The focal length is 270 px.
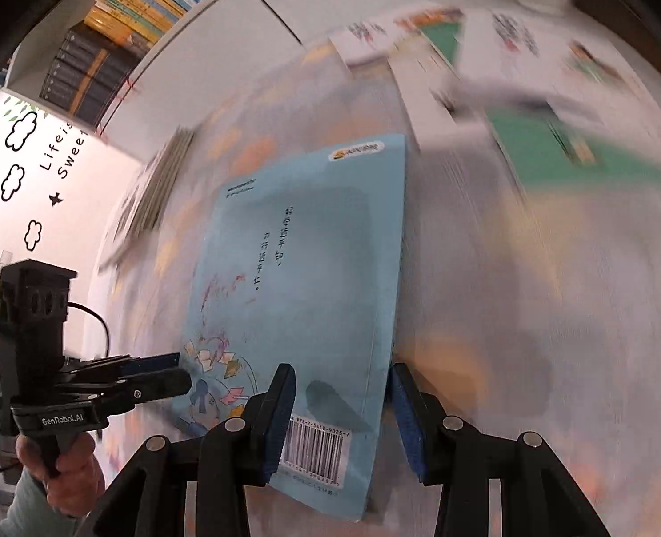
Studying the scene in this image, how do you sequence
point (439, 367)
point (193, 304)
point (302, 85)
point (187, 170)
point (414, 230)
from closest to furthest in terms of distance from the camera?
point (439, 367) < point (414, 230) < point (193, 304) < point (302, 85) < point (187, 170)

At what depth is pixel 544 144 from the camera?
0.105m

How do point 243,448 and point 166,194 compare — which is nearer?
point 243,448

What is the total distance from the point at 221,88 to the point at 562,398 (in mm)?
607

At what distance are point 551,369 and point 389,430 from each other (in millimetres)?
75

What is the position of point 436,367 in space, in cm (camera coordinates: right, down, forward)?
(4.4, 4.1, 10.2)

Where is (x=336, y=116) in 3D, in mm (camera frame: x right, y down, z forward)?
(4, -120, 192)

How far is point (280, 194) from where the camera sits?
187mm

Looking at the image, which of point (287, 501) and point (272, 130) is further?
point (272, 130)

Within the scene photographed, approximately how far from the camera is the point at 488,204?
113 millimetres

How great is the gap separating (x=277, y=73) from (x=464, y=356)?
0.403 m

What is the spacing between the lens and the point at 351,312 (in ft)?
0.409

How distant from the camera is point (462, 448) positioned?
5.5 centimetres

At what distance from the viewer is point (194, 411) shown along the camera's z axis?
0.166 metres

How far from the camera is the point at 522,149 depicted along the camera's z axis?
0.364ft

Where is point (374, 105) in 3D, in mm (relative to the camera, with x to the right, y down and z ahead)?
(31, -122, 176)

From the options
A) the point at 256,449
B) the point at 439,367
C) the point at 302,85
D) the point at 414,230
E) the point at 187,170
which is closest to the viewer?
the point at 256,449

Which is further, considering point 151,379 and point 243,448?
point 151,379

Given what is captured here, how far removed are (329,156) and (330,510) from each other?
210 mm

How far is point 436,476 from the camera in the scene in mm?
54

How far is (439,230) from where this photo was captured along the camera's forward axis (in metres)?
0.122

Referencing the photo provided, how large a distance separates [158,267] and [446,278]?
0.283 meters

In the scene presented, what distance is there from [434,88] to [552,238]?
0.134 meters
